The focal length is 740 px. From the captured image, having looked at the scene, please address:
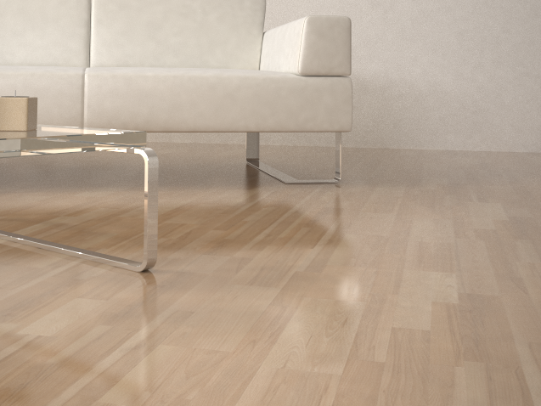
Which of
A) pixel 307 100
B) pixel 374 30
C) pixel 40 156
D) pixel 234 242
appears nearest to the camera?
pixel 234 242

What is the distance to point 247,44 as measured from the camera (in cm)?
300

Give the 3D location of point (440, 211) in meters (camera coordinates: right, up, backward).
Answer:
(0.46, -0.02, -2.08)

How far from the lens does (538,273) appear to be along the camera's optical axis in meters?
1.42

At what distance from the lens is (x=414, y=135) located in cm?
419

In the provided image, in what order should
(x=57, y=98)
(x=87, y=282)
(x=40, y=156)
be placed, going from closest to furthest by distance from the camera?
(x=87, y=282)
(x=57, y=98)
(x=40, y=156)

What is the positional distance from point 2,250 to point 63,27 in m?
1.55

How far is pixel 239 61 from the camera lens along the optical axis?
2991mm

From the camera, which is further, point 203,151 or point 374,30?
point 374,30

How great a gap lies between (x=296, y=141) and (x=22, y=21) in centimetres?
194

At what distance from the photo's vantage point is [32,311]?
114 cm

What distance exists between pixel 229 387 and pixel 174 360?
11cm

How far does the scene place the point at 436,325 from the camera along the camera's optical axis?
1110mm

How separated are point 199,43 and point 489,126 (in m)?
1.88

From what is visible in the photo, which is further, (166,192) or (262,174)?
(262,174)

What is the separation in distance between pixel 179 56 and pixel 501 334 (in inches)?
83.3

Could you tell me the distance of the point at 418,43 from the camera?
13.5 ft

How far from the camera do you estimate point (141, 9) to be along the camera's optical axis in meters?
2.92

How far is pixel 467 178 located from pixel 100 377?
2179mm

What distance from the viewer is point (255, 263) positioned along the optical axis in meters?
1.46

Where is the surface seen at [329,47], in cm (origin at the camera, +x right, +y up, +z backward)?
(20, 51, -244)

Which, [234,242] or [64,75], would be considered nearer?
[234,242]

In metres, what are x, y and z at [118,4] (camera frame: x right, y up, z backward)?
(-0.62, 0.79, -2.90)
